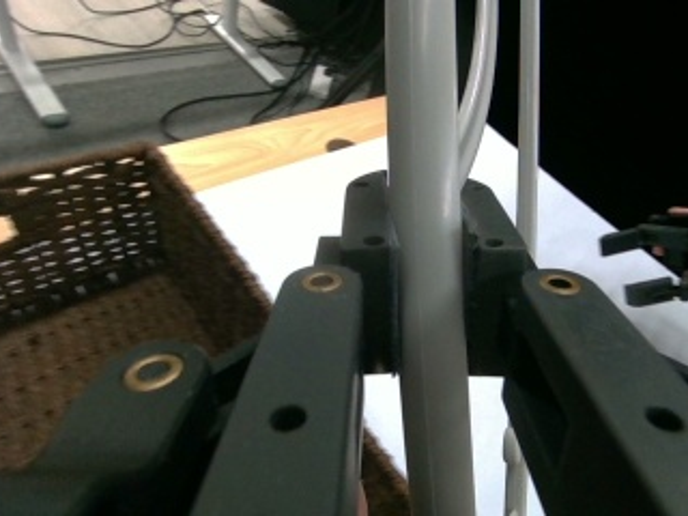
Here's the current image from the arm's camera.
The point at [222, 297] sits 13in from the camera.
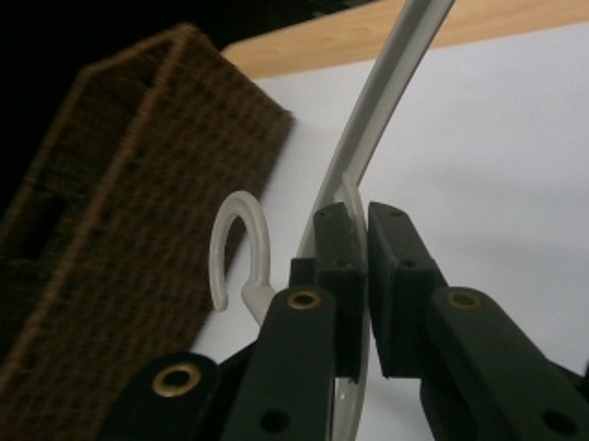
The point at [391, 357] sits 3in from the camera.
